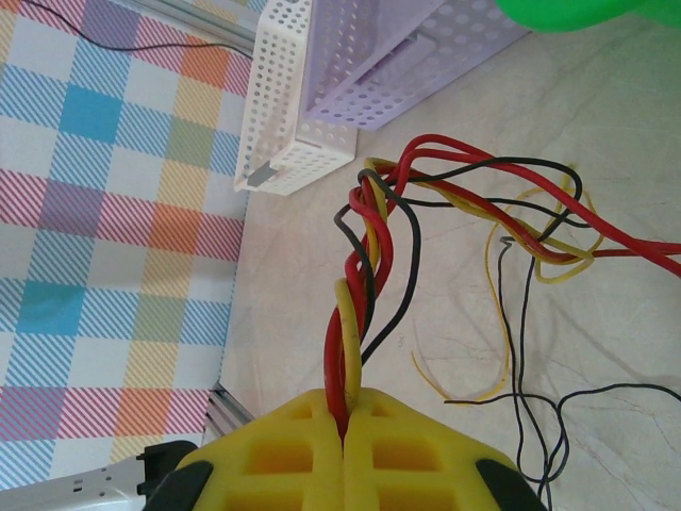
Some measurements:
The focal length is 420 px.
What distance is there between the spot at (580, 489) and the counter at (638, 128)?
It's about 19.5 centimetres.
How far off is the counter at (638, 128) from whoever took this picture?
Roughly 22.3 centimetres from the viewpoint.
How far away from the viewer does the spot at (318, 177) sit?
54.5 centimetres from the camera.
